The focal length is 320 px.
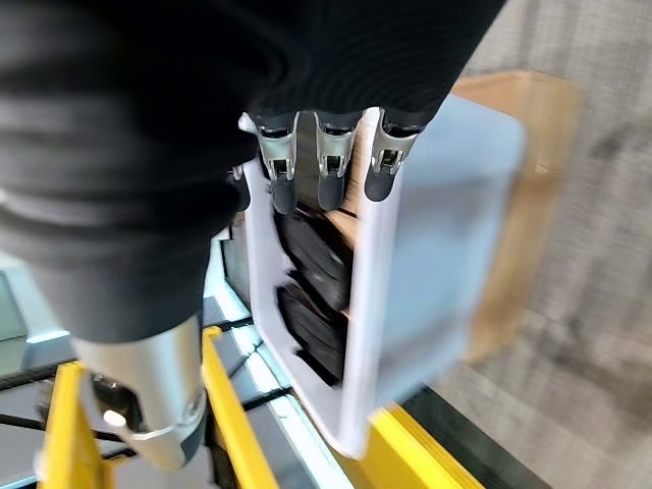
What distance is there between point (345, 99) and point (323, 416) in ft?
1.71

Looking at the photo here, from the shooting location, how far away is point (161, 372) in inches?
2.74

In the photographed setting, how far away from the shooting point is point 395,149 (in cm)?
11.7

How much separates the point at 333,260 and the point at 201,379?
16.41 inches

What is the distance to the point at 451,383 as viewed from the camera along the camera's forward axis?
33.05 inches

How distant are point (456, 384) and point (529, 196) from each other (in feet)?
1.74

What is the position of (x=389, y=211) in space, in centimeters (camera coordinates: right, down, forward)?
(7.2, -4.4, 29.0)

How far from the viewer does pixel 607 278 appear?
0.49m

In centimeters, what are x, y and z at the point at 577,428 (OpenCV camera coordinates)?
(49.0, 30.8, 58.6)

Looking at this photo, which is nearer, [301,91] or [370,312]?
[301,91]

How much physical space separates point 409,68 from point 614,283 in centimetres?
61.7

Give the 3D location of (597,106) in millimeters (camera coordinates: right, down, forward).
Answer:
(403, -216, 447)

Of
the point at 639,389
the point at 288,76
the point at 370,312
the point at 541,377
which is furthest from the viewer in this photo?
the point at 541,377

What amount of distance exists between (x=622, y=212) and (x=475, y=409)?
547mm

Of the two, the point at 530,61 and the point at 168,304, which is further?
the point at 530,61

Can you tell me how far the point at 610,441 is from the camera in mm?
526

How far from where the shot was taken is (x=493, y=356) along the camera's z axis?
709 millimetres

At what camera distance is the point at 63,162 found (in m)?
0.04

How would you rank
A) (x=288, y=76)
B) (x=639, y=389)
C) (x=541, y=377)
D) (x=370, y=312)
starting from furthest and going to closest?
(x=541, y=377) → (x=639, y=389) → (x=370, y=312) → (x=288, y=76)

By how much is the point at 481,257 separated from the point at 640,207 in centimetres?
21.4

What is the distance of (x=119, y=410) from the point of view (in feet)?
0.23

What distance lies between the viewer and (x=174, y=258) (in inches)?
2.29

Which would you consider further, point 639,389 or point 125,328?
point 639,389
